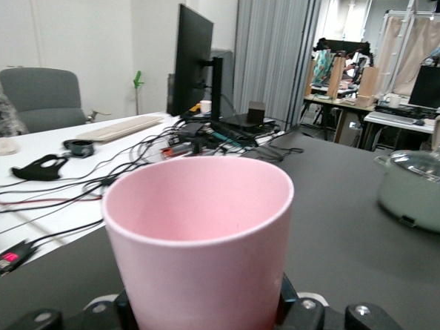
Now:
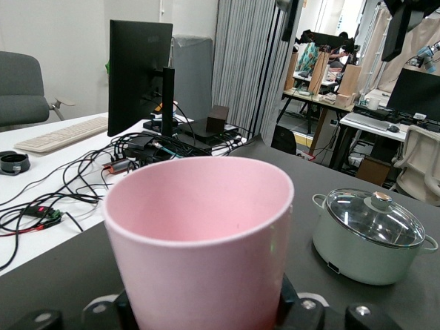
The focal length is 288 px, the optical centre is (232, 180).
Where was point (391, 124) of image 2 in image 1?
[415, 119]
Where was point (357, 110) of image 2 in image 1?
[378, 109]
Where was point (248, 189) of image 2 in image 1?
moved
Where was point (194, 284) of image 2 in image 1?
moved
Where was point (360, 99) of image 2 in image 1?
[379, 100]
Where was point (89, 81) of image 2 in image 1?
[118, 96]
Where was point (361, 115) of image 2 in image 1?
[383, 113]
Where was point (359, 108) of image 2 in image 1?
[380, 107]
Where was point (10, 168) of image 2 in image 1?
[79, 151]
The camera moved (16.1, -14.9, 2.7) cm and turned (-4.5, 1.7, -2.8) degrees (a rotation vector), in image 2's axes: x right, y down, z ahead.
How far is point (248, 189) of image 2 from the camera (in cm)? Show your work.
In image 1: it moved, so can't triangulate
Depth by eye ≈ 13.8 cm
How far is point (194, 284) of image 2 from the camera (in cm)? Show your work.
In image 1: it moved, so can't triangulate
Depth by eye ≈ 8.6 cm
